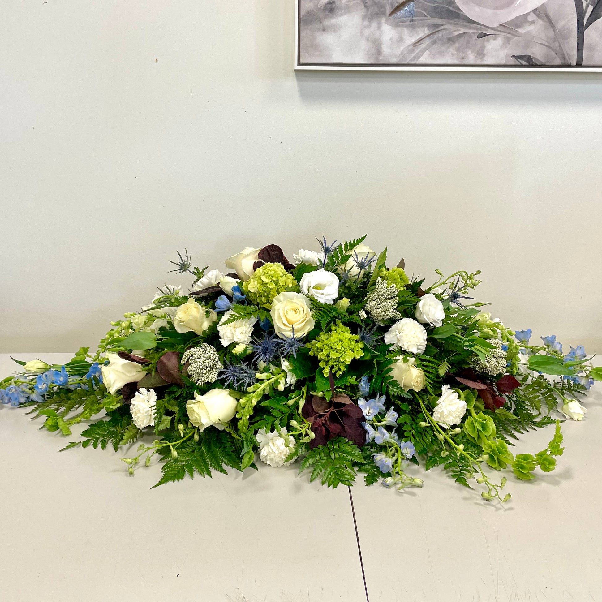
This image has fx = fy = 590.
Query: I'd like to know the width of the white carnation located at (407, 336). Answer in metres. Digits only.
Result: 0.063
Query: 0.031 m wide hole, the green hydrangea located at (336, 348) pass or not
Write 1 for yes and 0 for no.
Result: 0
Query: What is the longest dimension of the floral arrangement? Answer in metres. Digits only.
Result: 0.974
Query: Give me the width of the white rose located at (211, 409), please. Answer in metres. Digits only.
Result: 0.078
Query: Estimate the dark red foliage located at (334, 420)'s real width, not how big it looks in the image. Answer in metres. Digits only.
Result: 0.103
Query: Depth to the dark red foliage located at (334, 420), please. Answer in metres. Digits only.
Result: 0.937
